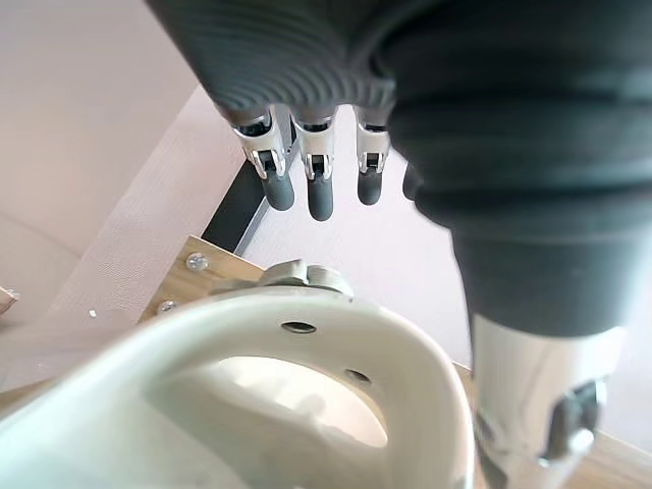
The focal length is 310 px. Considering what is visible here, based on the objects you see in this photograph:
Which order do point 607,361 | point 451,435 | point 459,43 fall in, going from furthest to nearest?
point 451,435
point 607,361
point 459,43

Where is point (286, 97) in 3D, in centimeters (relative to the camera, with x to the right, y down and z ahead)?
(-1.0, -3.1, 6.3)

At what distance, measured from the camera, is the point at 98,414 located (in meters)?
0.07

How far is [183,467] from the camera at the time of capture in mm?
74

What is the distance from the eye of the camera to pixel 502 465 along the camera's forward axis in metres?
0.07

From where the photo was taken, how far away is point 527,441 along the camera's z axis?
6.7 centimetres

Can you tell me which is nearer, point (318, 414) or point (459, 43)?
point (459, 43)

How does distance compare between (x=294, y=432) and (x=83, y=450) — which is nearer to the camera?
(x=83, y=450)

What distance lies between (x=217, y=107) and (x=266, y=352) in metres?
0.07

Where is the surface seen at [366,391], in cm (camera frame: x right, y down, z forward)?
(1.1, 5.0, 11.1)

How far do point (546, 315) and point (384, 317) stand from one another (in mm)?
46

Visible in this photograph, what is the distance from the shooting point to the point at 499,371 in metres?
0.06

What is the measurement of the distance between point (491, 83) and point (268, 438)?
102mm

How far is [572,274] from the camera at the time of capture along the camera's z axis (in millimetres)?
48

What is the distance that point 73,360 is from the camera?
14.0cm

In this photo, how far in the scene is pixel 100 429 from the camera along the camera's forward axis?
0.237 ft

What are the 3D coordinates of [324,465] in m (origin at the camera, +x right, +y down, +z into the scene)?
(-0.003, 0.066, 0.095)

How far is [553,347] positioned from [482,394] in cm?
2.1

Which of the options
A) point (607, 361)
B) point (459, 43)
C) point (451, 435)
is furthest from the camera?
point (451, 435)

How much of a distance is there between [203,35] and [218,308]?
6.0 centimetres

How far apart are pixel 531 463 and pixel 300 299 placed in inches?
2.63

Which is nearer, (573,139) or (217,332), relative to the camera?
(573,139)

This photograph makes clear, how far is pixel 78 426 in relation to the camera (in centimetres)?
7.0
